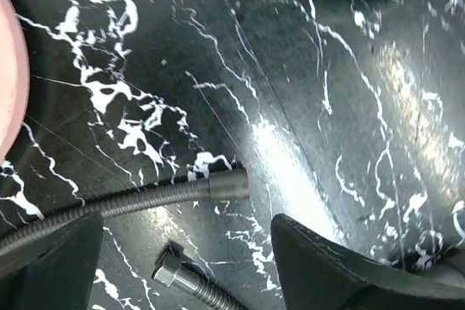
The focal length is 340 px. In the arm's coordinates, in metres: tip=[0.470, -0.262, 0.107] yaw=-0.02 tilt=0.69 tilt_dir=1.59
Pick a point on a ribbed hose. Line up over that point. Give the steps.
Ribbed hose: pixel (219, 300)
Spot straight below the gripper: (191, 184)
Gap right in the picture ≈ 0.022 m
Gap up in the picture ≈ -0.087 m
Picture right, in the arm's axes = (cos(yaw), sin(yaw)) = (cos(-0.02), sin(-0.02)) = (1.000, -0.020)
Picture up, in the arm's axes = (-sin(yaw), cos(yaw)) = (0.020, 1.000)
Move = gap right · picture right + gap up · picture up = 0.022 · (1.000, -0.020) + (-0.087) · (0.020, 1.000) = (0.020, -0.087) m
Goal = tip + move = (0.470, -0.262) + (0.020, -0.087) = (0.490, -0.349) m
Length of the move = √(0.020² + (-0.087)²) = 0.089 m
Lined up to begin with (within 0.02 m)? 0.089 ≥ 0.02, so no
